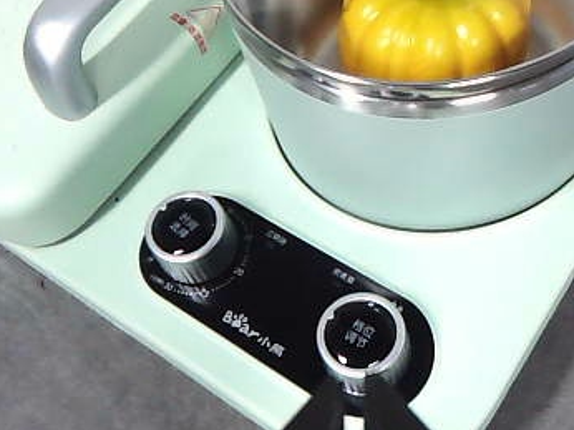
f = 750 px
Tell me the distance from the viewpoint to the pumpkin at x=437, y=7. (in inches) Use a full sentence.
The pumpkin at x=437, y=7 is at a depth of 11.4 in.
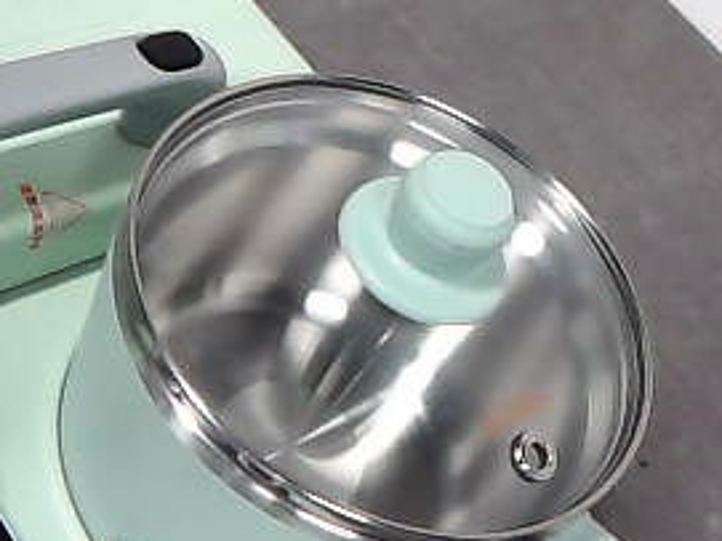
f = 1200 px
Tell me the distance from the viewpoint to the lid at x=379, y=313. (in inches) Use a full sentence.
The lid at x=379, y=313 is at a depth of 12.8 in.
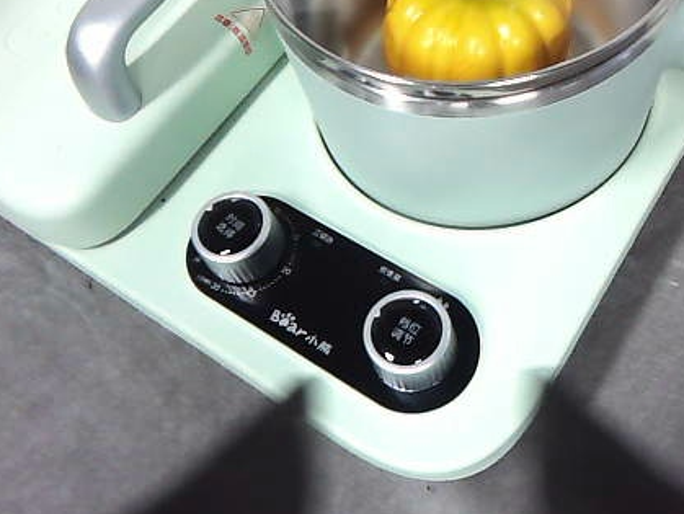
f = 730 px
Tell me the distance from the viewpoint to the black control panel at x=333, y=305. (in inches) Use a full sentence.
The black control panel at x=333, y=305 is at a depth of 11.7 in.
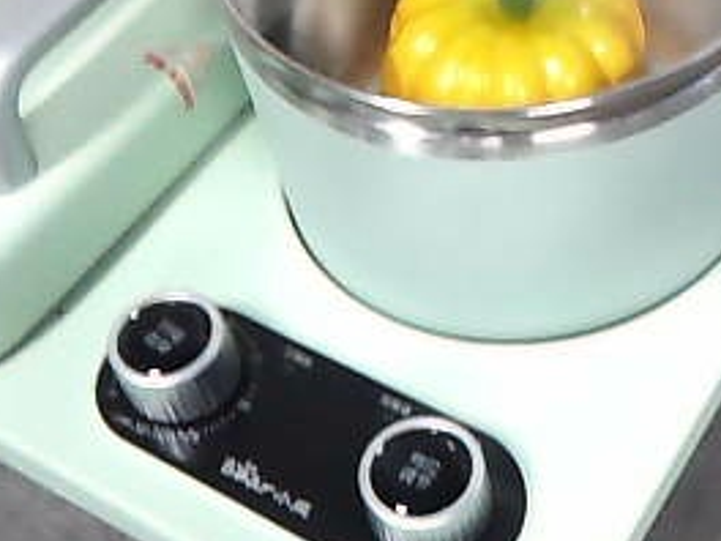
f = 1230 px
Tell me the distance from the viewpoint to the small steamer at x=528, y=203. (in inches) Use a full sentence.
The small steamer at x=528, y=203 is at a depth of 12.0 in.
